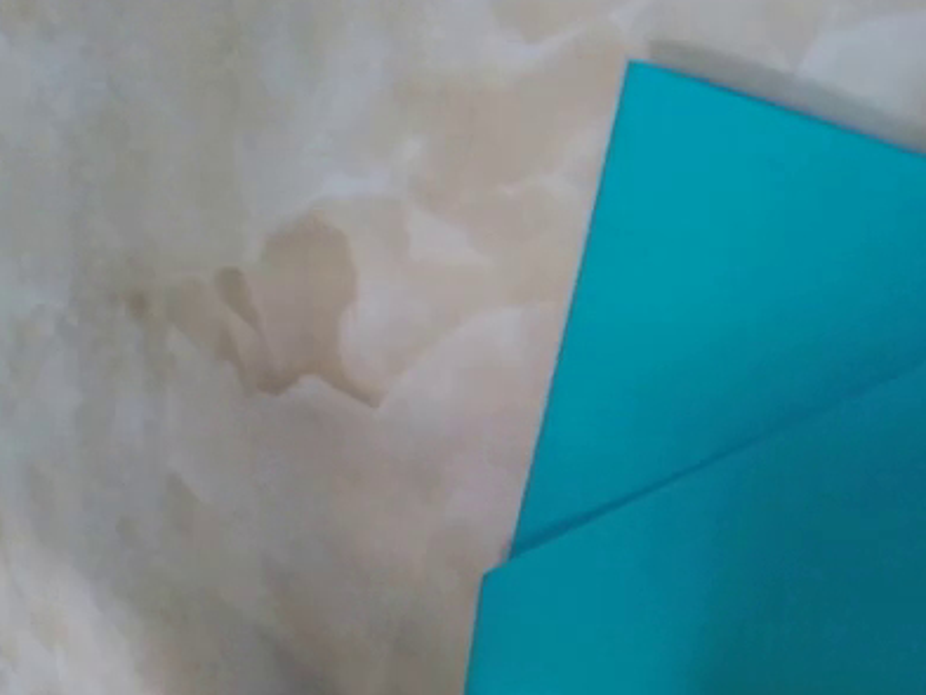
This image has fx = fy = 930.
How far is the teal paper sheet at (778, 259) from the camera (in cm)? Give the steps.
Real size ≈ 3.4 cm
Edge pixels: (692, 77), (842, 395)
Size in the image = sqrt((842 - 692)^2 + (395 - 77)^2) = 352 px
Distance from the camera = focal length * real size / size in the image = 930 * 3.4 / 352 = 9.0 cm
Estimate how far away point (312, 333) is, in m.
0.139
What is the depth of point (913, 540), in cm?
8.1
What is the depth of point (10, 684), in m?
0.273
